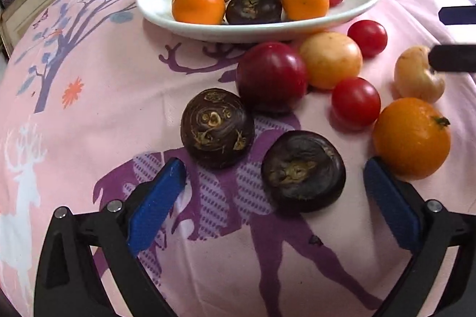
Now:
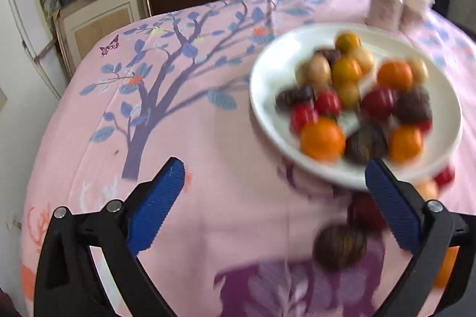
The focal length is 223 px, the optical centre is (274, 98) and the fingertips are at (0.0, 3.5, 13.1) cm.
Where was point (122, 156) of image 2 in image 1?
[37, 94]
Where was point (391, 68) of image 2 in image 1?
out of view
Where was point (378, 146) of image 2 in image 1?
[267, 4]
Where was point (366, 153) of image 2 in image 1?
[252, 13]
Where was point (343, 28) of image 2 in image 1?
out of view
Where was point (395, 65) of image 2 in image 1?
out of view
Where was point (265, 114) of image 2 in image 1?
[152, 8]
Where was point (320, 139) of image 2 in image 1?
out of view
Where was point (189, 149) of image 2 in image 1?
[86, 63]
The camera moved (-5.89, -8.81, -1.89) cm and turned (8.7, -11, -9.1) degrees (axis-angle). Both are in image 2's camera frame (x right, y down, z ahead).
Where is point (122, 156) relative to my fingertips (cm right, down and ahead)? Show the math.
In image 1: (37, 94)
Lens distortion: too large to triangulate
Estimated depth ≈ 20.9 cm
Right of the camera ≈ -17.7 cm
Down from the camera ≈ 6.8 cm
Offset = (right, down, depth) - fingertips = (-17.7, 6.8, 20.9) - (0.0, 3.5, 13.1) = (-17.7, 3.3, 7.8) cm
Is that point where the fingertips would close? no
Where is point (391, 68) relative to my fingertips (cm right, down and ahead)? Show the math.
In image 1: out of view, so can't triangulate
Estimated depth ≈ 23.1 cm
Right of the camera ≈ 13.6 cm
Down from the camera ≈ -3.5 cm
Offset = (right, down, depth) - fingertips = (13.6, -3.5, 23.1) - (0.0, 3.5, 13.1) = (13.6, -7.0, 10.0) cm
Is that point where the fingertips would close? no
